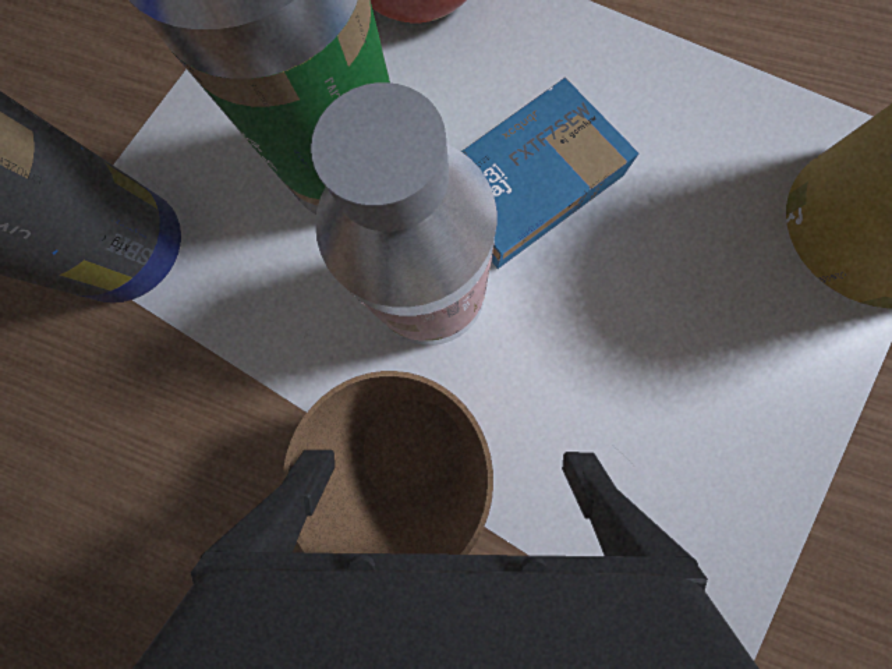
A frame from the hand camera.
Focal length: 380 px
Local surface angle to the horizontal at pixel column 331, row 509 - 83°
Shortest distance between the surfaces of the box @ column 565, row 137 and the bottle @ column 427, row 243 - 0.6 cm
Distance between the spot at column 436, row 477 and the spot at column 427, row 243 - 11.9 cm
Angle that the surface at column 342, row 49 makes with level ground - 90°
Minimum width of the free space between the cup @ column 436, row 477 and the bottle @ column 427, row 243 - 1.8 cm
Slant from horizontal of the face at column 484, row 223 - 56°
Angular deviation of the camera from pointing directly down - 10°
